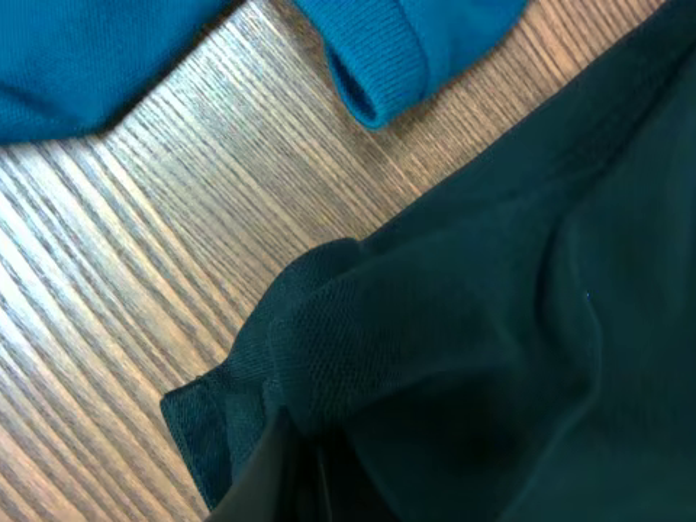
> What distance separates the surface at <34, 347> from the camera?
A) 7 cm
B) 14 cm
B
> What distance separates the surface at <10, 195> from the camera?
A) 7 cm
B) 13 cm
B
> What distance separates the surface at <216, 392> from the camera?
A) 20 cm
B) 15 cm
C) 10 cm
B
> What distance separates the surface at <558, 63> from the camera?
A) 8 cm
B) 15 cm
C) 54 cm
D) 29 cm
B
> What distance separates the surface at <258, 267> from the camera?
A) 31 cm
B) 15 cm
B
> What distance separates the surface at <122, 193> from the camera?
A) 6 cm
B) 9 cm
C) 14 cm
C
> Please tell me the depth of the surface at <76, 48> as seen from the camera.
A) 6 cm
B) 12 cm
B
